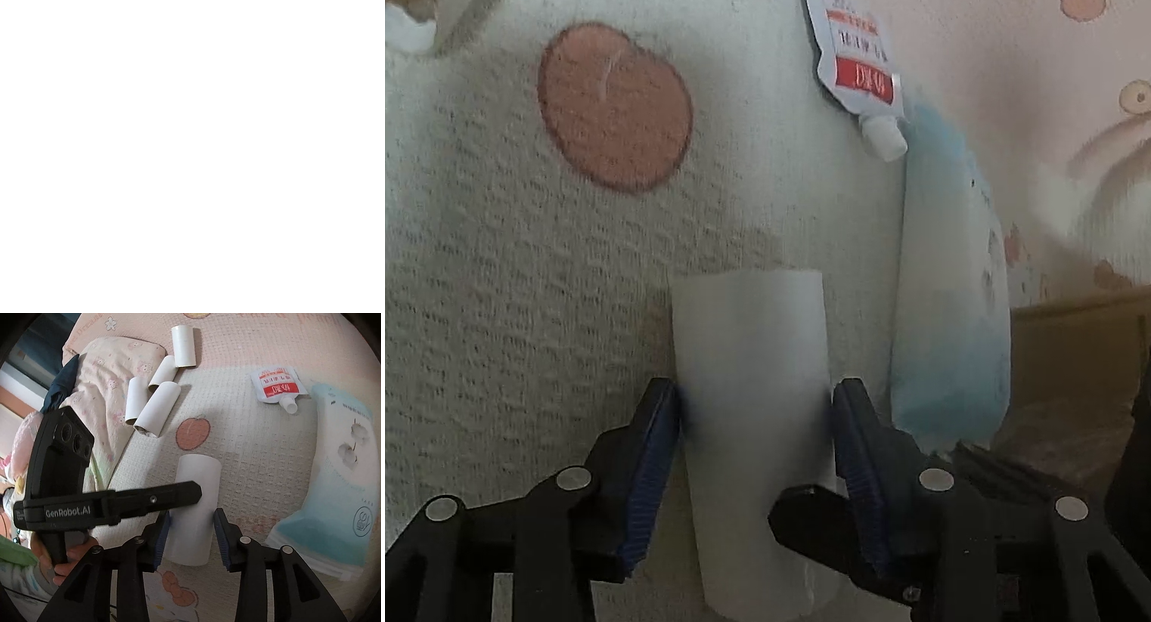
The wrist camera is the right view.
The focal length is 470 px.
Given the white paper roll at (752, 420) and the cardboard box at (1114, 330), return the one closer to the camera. the white paper roll
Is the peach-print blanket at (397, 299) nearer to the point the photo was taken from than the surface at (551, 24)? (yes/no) yes
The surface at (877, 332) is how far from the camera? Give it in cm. approx. 20.6 centimeters
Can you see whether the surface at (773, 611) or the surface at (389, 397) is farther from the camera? the surface at (773, 611)
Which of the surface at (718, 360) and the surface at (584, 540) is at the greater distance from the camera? the surface at (718, 360)
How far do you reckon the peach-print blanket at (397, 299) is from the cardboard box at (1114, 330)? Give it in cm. approx. 34.5 centimeters
